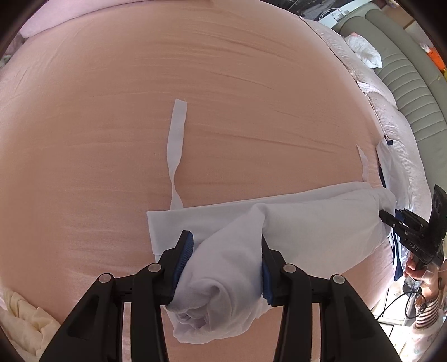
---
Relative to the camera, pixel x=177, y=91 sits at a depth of 14.5 cm.
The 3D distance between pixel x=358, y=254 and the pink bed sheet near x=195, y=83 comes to 27.5 cm.
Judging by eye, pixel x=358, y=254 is 15.6 cm from the camera.
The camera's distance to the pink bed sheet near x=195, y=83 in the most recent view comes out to 15.3 cm.
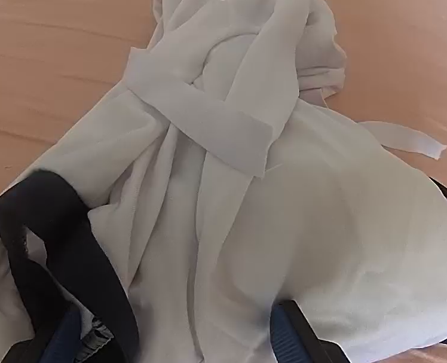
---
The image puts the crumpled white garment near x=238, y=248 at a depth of 11.2 cm.
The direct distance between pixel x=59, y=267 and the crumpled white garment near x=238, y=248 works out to 5.4 cm.
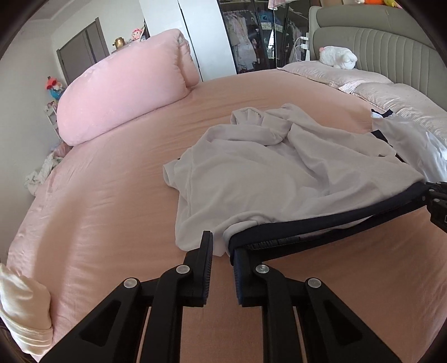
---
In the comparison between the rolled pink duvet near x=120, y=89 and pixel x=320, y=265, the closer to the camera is pixel x=320, y=265.
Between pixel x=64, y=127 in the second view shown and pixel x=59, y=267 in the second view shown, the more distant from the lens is pixel x=64, y=127 in the second view shown.
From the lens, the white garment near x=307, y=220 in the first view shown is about 13.8 cm away.
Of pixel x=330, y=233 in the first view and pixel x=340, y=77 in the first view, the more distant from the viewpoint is pixel x=340, y=77 in the first view.
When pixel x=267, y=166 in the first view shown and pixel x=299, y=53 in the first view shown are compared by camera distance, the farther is pixel x=299, y=53 in the first view shown.
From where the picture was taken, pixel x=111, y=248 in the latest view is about 19.1 cm away.
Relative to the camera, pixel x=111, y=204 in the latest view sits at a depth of 26.2 cm.
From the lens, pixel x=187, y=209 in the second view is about 11.6 cm away.
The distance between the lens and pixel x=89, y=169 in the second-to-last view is 11.1 cm.
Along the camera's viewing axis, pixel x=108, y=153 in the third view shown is 45.6 cm out.
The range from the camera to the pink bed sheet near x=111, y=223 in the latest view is 22.7 cm.
